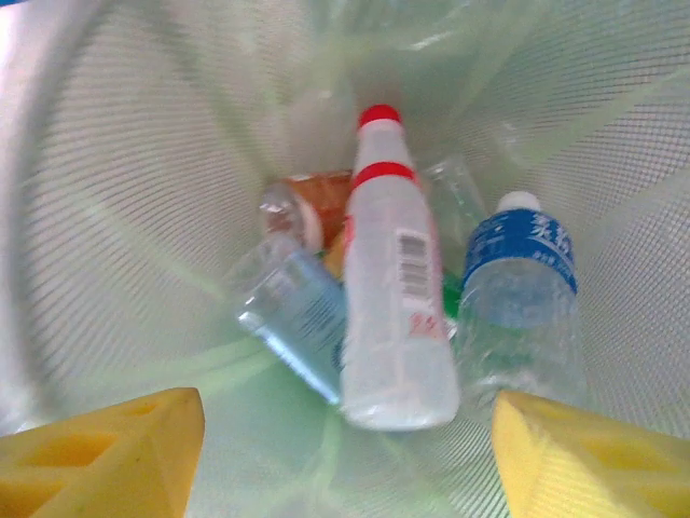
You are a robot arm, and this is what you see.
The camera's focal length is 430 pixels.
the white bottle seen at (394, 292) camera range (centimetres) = 20
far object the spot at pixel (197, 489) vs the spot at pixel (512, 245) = spot at pixel (512, 245)
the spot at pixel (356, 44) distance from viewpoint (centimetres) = 22
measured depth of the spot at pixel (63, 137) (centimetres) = 14
